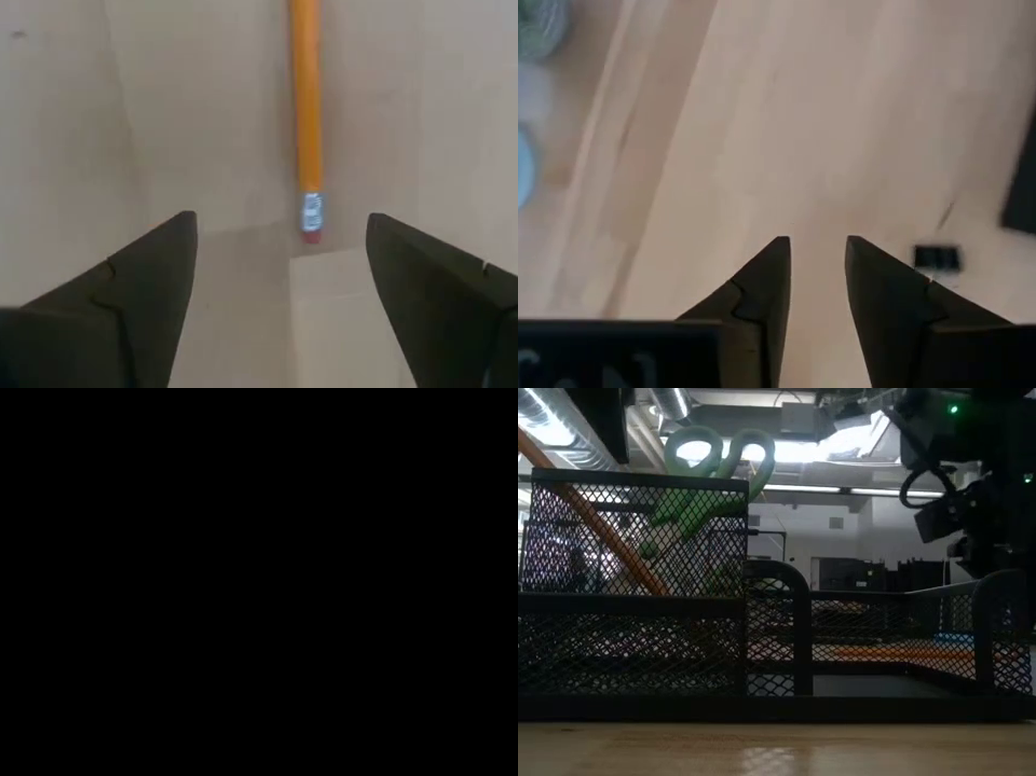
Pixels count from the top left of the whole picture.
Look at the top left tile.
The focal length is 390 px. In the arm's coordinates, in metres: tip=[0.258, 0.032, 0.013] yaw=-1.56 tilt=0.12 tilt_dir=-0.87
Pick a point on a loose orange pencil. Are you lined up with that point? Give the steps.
Loose orange pencil: pixel (305, 87)
Going straight down, the gripper lands at: (274, 206)
Offset right in the image ~ 0.007 m
Offset up in the image ~ 0.040 m
Image right, in the arm's axes = (cos(yaw), sin(yaw)) = (cos(-1.56), sin(-1.56)) = (0.011, -1.000)
Image up, in the arm's axes = (-sin(yaw), cos(yaw)) = (1.000, 0.011)
Move = offset right * image right + offset up * image up = 0.007 * (0.011, -1.000) + 0.040 * (1.000, 0.011) = (0.040, -0.007) m
New position = tip + move = (0.258, 0.032) + (0.040, -0.007) = (0.298, 0.025) m
Distance to move = sqrt(0.040**2 + (-0.007)**2) = 0.041 m
Lined up (within 0.02 m)? 0.041 >= 0.02, so no
